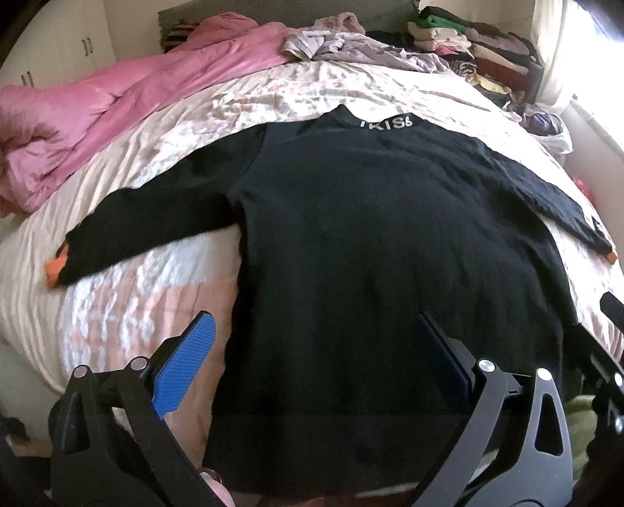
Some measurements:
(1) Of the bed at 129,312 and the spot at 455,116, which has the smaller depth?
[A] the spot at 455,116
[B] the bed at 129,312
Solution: B
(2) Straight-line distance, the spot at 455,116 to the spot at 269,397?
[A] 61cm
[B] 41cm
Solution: A
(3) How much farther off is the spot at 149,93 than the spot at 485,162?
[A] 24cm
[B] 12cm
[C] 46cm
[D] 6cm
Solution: A
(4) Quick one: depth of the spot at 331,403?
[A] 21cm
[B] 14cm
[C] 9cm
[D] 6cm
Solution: B
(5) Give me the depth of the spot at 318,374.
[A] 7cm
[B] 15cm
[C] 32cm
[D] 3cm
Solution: B
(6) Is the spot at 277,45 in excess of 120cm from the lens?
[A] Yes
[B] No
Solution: B
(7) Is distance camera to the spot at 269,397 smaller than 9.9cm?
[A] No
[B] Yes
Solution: A
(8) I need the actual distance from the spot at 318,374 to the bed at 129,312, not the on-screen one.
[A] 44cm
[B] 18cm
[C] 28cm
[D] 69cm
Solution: B
